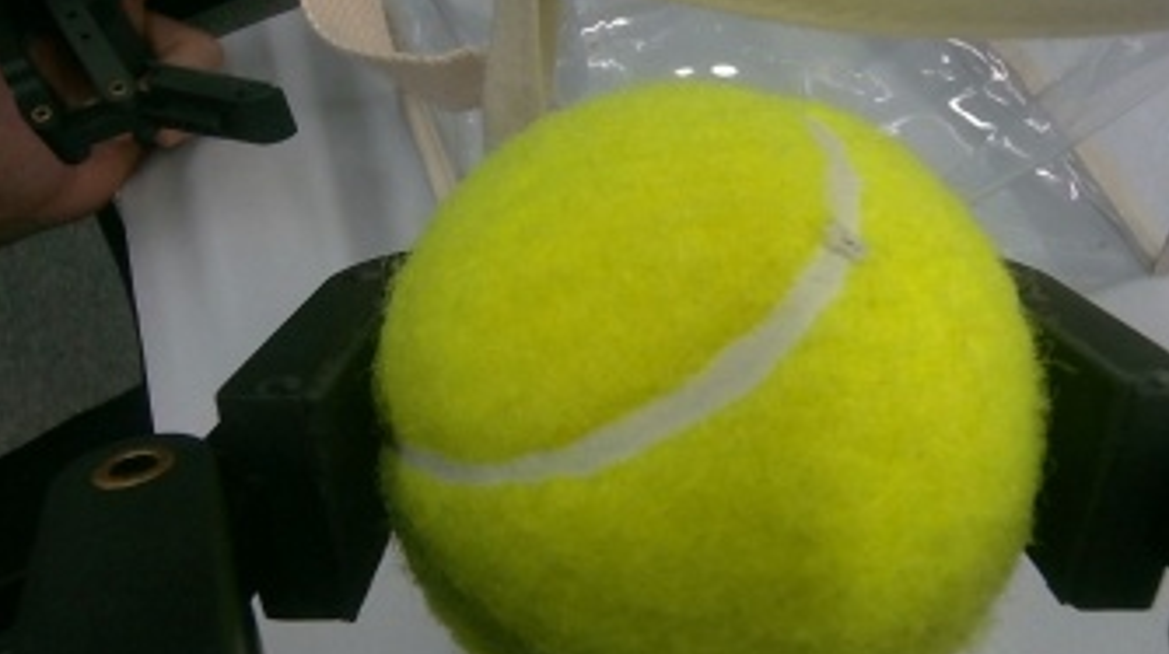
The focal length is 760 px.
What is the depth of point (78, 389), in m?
1.07
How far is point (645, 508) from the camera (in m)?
0.06
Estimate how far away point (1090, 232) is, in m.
0.29
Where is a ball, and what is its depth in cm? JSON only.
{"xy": [712, 379], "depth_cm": 6.3}
